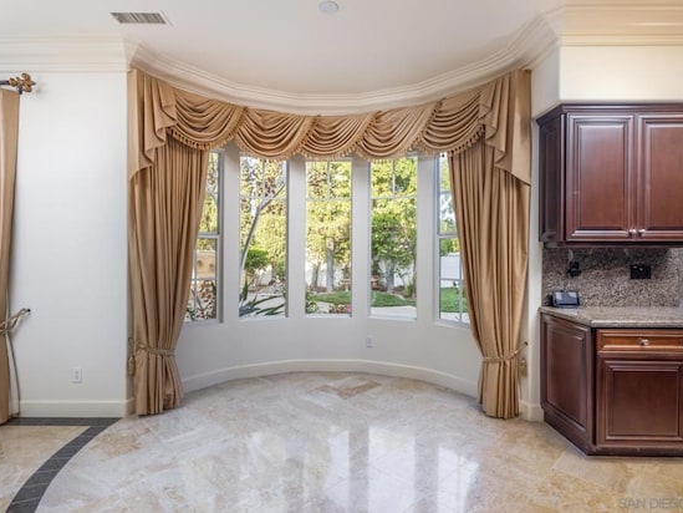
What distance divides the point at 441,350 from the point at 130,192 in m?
3.11

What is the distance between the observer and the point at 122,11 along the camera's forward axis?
2.60m

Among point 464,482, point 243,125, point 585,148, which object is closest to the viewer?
point 464,482

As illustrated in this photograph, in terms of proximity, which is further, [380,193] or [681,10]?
[380,193]

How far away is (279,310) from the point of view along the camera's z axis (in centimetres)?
434

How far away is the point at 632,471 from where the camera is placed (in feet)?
7.96

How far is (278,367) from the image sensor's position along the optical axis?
4231mm

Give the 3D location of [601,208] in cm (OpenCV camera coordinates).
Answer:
(181, -33, 283)

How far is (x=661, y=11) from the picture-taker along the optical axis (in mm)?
2589

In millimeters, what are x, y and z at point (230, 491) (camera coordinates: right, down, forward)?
(-610, 1289, 2149)

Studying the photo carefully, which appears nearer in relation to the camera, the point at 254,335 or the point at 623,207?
the point at 623,207

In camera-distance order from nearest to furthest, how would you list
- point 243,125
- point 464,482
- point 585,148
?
point 464,482, point 585,148, point 243,125

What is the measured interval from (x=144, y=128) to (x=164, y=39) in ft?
2.21

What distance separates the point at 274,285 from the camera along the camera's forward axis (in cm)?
433

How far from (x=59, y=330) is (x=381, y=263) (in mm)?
2994

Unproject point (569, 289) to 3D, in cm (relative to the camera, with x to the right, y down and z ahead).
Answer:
(177, 26, 314)

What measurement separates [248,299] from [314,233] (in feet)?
3.33

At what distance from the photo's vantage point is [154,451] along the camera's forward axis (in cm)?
255

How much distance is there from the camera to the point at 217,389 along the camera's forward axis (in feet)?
12.2

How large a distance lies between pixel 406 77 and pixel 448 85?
383mm

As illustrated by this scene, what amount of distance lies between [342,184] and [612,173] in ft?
8.02

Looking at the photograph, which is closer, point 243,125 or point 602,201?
point 602,201

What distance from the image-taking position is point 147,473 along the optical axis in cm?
229
